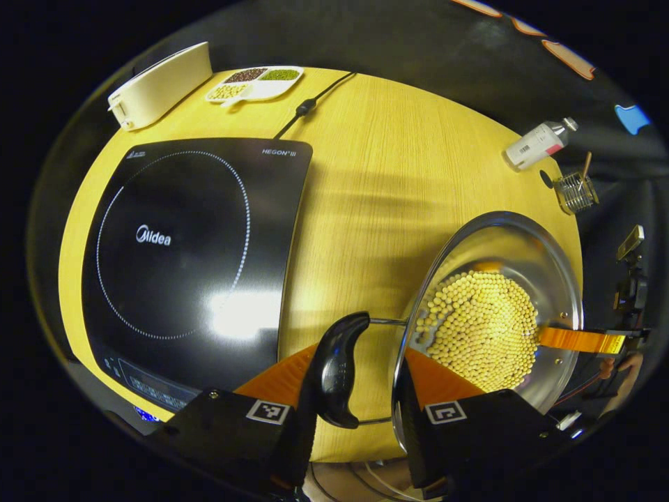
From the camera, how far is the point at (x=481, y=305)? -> ~185 millimeters
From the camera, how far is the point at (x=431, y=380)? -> ~83 millimeters
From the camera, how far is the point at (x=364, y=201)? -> ~247 millimeters
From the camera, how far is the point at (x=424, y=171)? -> ~266 millimeters
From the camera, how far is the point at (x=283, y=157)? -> ~193 millimeters
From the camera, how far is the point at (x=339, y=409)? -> ~85 millimeters
